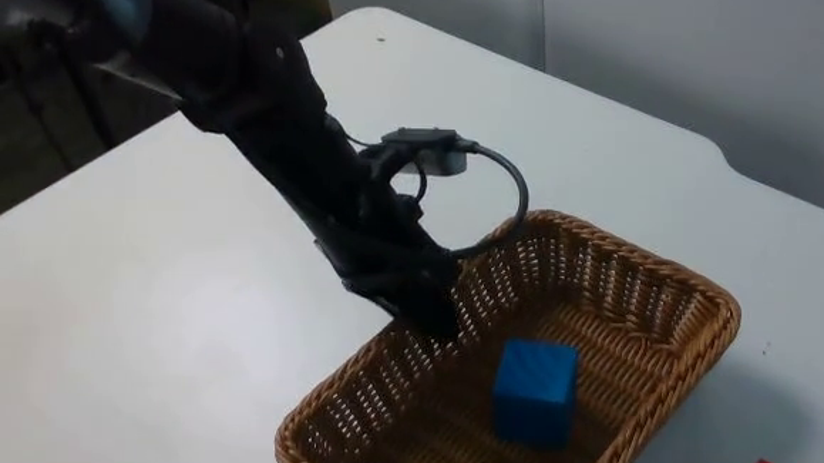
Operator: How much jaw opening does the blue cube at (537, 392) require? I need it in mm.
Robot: 53 mm.
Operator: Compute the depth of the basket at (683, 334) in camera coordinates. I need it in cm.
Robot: 63.0 cm.
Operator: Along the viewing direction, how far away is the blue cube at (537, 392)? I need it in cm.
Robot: 56.3 cm.
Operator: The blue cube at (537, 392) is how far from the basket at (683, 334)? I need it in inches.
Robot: 5.4 in.
